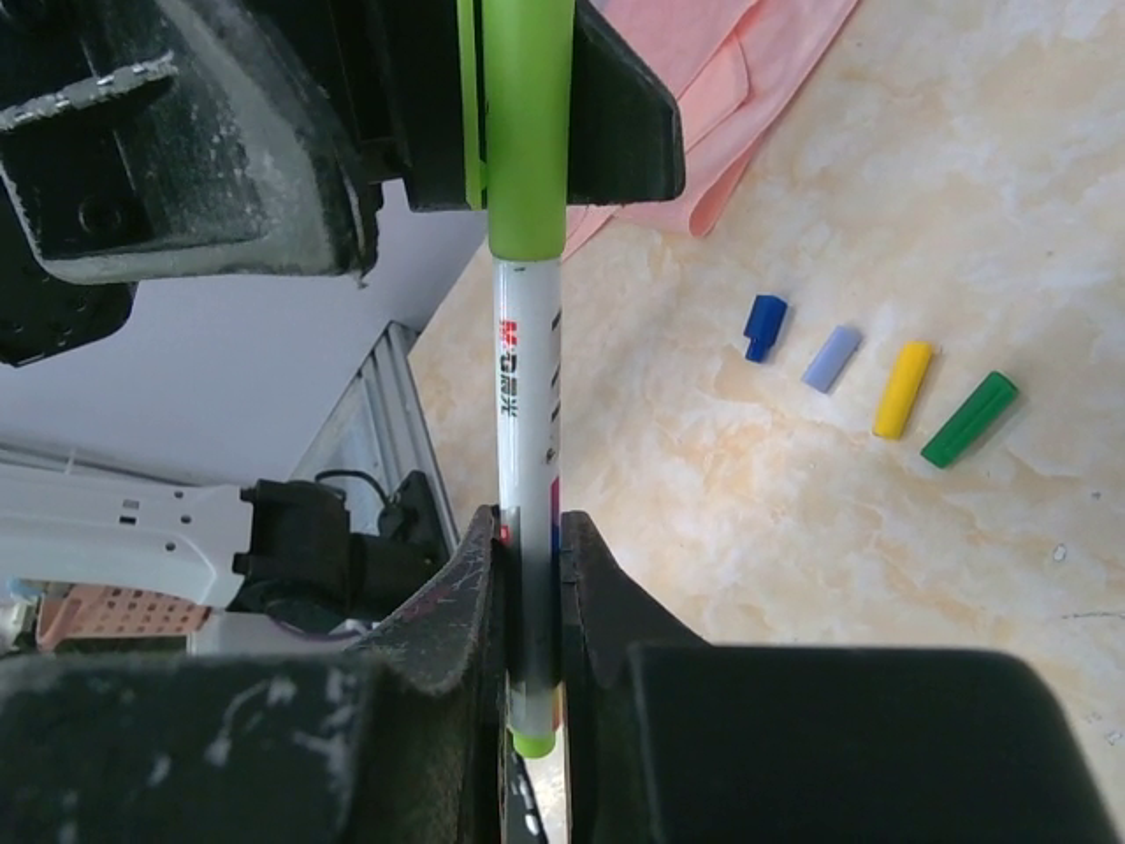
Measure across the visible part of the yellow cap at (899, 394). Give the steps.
Physical size ~ 4.2 cm
Endpoints: (884, 437), (920, 342)
Size in pixels = sqrt((920 - 884)**2 + (437 - 342)**2) = 102 px
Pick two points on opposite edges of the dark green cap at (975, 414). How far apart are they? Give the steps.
Physical size ~ 4.2 cm
Endpoints: (931, 463), (1010, 378)
Size in pixels = sqrt((1010 - 931)**2 + (463 - 378)**2) = 116 px
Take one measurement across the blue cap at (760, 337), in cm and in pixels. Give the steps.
Physical size ~ 3.5 cm
Endpoints: (752, 362), (774, 295)
Size in pixels = sqrt((774 - 752)**2 + (362 - 295)**2) = 71 px
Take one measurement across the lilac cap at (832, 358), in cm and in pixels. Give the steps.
Physical size ~ 3.2 cm
Endpoints: (813, 387), (853, 327)
Size in pixels = sqrt((853 - 813)**2 + (387 - 327)**2) = 72 px
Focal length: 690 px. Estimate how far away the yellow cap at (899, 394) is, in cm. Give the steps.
Distance = focal length * physical size / size in pixels = 690 * 4.2 / 102 = 28.4 cm
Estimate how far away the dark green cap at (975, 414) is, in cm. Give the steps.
Distance = focal length * physical size / size in pixels = 690 * 4.2 / 116 = 25.0 cm
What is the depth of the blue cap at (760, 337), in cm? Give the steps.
Distance = focal length * physical size / size in pixels = 690 * 3.5 / 71 = 34.0 cm
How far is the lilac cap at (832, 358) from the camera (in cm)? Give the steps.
Distance = focal length * physical size / size in pixels = 690 * 3.2 / 72 = 30.7 cm
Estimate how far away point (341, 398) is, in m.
0.773
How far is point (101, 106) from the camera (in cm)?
9.5
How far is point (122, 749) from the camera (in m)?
0.031
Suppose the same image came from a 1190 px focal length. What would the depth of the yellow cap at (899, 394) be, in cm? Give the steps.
Distance = focal length * physical size / size in pixels = 1190 * 4.2 / 102 = 49.0 cm
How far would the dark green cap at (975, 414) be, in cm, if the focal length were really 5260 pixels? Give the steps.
Distance = focal length * physical size / size in pixels = 5260 * 4.2 / 116 = 190.4 cm
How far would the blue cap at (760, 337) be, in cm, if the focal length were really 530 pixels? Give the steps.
Distance = focal length * physical size / size in pixels = 530 * 3.5 / 71 = 26.1 cm
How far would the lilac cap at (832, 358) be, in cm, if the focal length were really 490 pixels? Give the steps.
Distance = focal length * physical size / size in pixels = 490 * 3.2 / 72 = 21.8 cm
